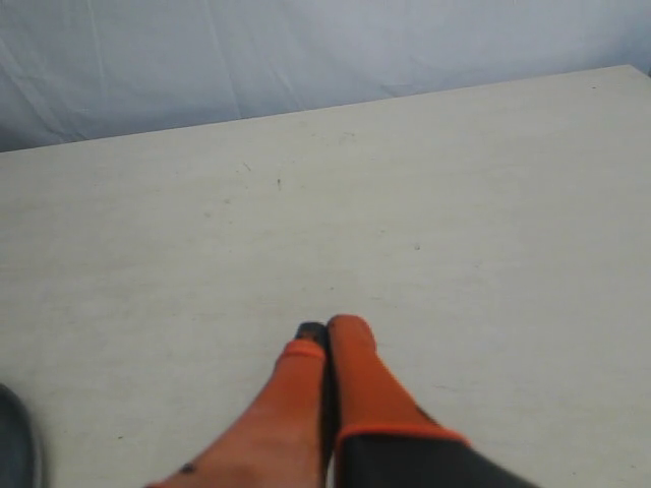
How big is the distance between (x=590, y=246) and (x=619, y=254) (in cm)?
2.0

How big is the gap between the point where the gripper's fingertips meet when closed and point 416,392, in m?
0.202

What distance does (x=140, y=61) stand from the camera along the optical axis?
63.8 cm

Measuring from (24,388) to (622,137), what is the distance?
1.812ft

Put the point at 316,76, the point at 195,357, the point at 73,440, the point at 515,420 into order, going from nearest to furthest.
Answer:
the point at 515,420 → the point at 73,440 → the point at 195,357 → the point at 316,76

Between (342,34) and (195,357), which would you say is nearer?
(195,357)

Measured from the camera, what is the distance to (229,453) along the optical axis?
67 mm

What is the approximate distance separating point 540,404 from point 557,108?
14.95 inches

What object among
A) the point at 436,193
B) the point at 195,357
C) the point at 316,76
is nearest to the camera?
the point at 195,357

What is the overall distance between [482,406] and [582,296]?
0.375 feet

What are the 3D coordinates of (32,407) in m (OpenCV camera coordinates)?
(-0.194, 0.122, 0.336)

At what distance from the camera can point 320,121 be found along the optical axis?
62.2 centimetres

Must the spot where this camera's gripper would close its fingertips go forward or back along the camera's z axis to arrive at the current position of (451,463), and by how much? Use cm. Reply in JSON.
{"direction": "back", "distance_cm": 5.8}

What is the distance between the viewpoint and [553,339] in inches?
12.58

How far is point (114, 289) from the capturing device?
1.381ft

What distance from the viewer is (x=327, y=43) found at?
0.628 m

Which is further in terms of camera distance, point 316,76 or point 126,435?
point 316,76

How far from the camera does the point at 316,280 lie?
393 millimetres

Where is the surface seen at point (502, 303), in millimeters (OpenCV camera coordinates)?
(124, 55, 348)

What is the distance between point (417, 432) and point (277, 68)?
24.62 inches

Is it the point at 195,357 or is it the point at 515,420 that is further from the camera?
the point at 195,357

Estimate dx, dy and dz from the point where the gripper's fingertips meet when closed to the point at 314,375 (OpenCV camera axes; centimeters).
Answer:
(-0.3, -0.6, -3.0)

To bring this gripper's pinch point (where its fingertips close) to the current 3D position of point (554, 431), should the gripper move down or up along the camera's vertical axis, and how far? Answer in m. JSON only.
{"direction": "down", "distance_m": 0.079}

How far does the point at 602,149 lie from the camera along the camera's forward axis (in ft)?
1.571

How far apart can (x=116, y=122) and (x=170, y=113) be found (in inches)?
3.06

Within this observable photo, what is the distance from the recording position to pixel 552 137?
0.510 metres

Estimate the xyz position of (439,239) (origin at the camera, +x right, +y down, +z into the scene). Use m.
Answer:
(0.095, 0.013, 0.410)
